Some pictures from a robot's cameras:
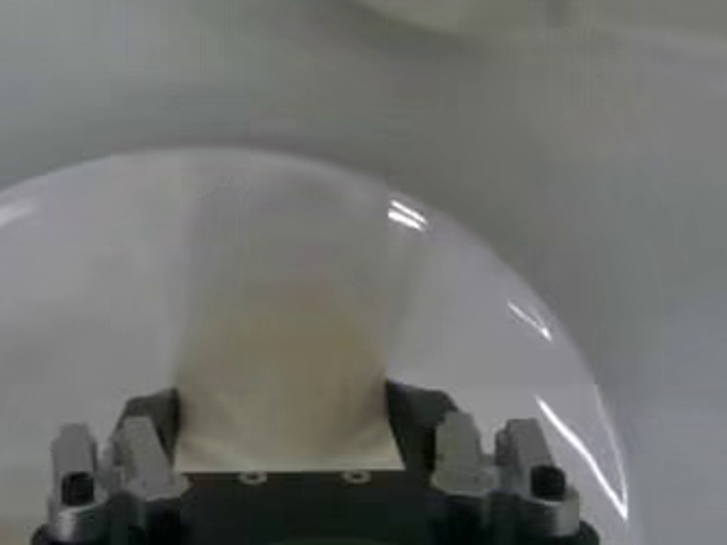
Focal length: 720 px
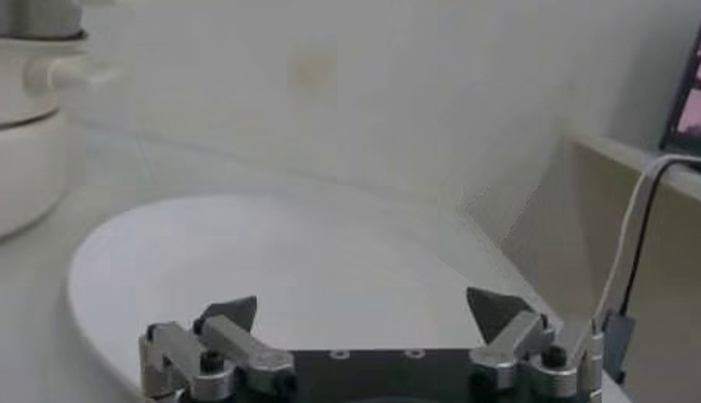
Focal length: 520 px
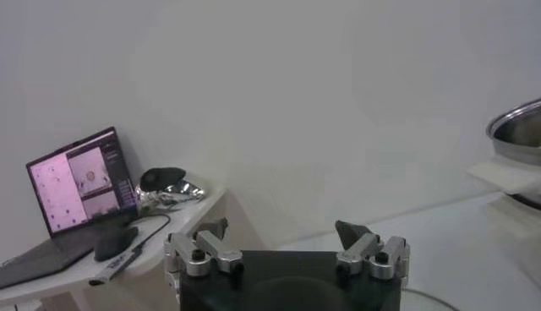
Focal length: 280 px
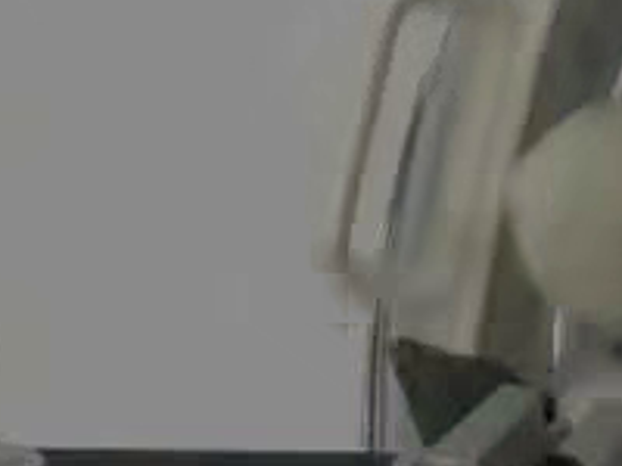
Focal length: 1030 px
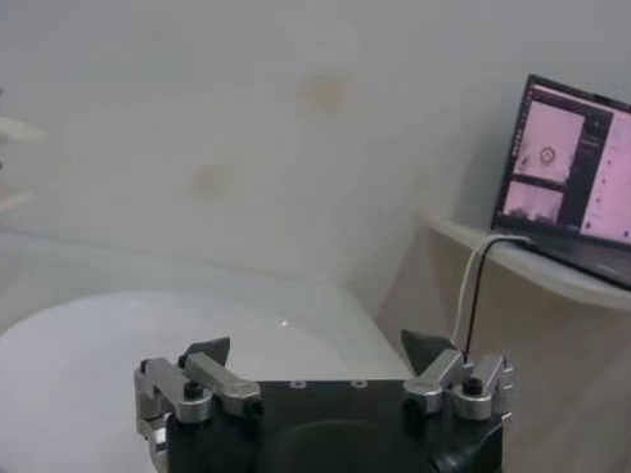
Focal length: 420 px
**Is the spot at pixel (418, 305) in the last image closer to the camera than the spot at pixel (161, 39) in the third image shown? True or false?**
false

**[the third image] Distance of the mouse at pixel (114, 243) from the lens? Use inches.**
about 20.4 inches

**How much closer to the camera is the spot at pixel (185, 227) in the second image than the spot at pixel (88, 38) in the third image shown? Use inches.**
11.8 inches

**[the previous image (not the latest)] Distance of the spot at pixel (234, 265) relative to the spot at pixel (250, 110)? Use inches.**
about 3.5 inches

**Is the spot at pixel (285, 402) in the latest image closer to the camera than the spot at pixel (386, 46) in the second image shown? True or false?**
true

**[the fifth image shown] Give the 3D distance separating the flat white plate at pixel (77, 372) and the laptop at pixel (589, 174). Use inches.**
about 32.0 inches

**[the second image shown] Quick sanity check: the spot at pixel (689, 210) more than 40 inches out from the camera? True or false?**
false

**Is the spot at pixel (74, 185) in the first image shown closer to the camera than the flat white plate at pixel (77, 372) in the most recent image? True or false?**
true

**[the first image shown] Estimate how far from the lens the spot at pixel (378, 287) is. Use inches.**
about 9.9 inches

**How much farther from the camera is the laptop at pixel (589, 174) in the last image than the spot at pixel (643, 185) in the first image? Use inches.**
17.2 inches

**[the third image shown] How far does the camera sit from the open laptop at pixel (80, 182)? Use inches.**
about 32.3 inches

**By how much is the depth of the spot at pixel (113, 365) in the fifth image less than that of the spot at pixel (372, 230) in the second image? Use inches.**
6.1 inches

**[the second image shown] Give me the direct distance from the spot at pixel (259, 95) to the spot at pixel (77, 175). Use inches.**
about 10.1 inches

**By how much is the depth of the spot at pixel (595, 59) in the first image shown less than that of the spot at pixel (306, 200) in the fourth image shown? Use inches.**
11.9 inches

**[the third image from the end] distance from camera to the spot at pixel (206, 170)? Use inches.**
about 29.9 inches

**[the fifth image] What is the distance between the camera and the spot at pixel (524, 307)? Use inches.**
about 32.7 inches

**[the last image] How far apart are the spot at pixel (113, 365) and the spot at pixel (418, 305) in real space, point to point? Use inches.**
about 23.4 inches

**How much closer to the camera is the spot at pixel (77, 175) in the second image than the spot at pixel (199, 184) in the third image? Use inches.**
7.8 inches

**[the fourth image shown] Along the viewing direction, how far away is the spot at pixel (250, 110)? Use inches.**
about 23.1 inches

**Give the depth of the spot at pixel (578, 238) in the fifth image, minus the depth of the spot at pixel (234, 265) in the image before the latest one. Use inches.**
6.2 inches

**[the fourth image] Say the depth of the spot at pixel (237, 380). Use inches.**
about 23.8 inches

